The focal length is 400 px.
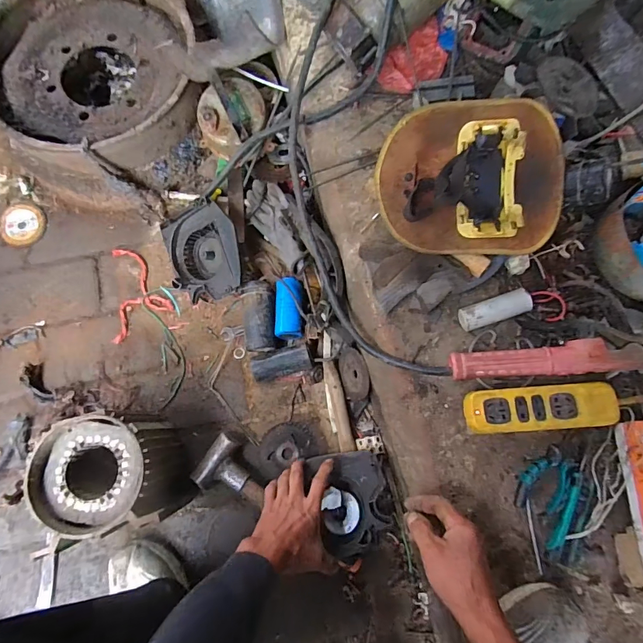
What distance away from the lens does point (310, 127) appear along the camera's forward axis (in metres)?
0.693

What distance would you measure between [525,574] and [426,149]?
0.585 m

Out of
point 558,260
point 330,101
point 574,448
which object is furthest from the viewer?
point 330,101

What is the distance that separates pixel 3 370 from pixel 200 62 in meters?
0.671

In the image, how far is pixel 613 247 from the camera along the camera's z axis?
0.540 metres

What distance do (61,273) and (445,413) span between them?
76.5 centimetres

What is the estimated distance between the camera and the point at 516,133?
1.773 feet

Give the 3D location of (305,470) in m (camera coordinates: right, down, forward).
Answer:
(-0.027, 0.251, 0.671)

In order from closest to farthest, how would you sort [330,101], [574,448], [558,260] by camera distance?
[574,448] → [558,260] → [330,101]

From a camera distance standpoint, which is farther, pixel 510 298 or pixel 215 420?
pixel 215 420

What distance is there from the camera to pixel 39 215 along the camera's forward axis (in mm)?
816

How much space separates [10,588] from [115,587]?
0.217 meters

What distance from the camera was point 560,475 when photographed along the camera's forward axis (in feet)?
1.731

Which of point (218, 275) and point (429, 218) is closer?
point (429, 218)

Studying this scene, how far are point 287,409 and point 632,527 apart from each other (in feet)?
1.703

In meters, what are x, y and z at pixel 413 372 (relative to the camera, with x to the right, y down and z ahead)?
(0.139, 0.078, 0.602)

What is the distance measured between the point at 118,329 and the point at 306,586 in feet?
1.877

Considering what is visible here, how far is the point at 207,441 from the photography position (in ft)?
2.323

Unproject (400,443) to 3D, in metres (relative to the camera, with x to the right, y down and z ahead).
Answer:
(0.121, 0.187, 0.609)

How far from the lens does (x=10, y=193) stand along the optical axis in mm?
829

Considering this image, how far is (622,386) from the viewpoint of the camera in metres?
0.577

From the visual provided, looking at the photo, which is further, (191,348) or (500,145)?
(191,348)

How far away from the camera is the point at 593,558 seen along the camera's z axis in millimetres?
528
